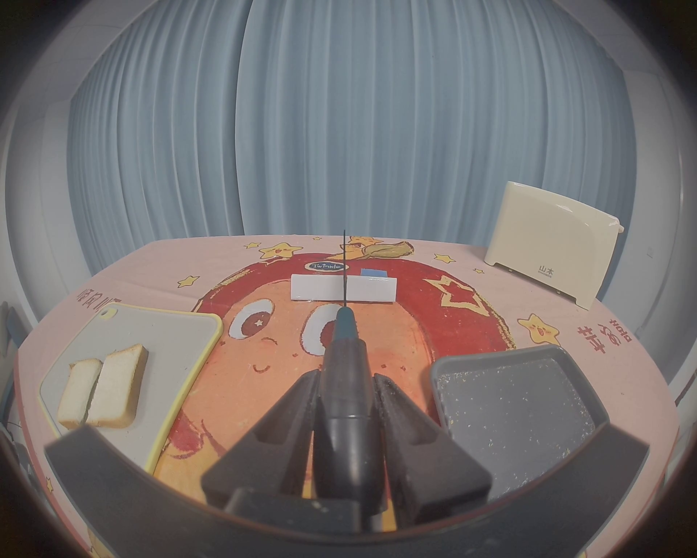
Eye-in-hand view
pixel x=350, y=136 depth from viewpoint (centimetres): 69.6
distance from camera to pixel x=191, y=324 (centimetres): 15.6
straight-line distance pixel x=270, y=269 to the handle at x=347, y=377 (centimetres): 23.9
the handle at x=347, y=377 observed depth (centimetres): 6.8
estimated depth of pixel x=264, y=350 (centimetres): 14.3
